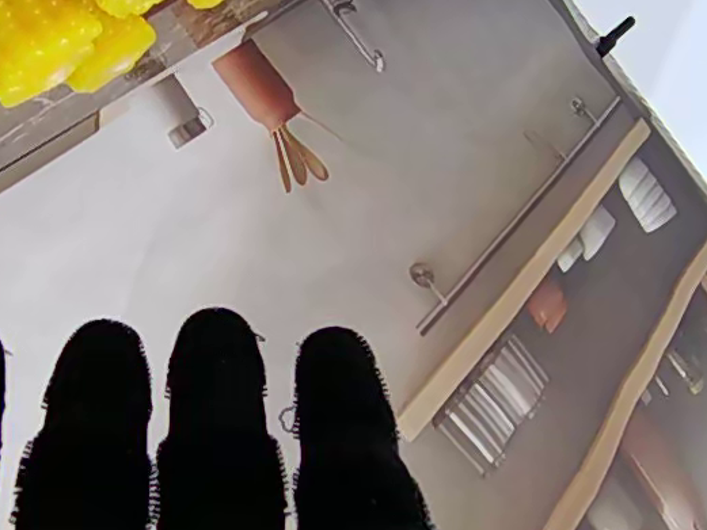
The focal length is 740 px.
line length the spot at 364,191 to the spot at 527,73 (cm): 41.3
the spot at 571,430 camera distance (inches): 40.0
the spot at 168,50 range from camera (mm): 590
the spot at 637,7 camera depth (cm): 127.5
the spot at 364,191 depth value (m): 0.907
